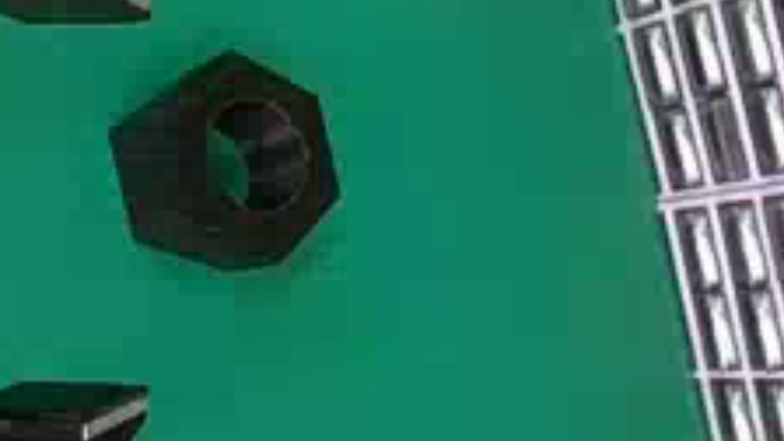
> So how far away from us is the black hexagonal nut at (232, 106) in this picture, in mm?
359
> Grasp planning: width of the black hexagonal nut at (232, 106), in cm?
9.3
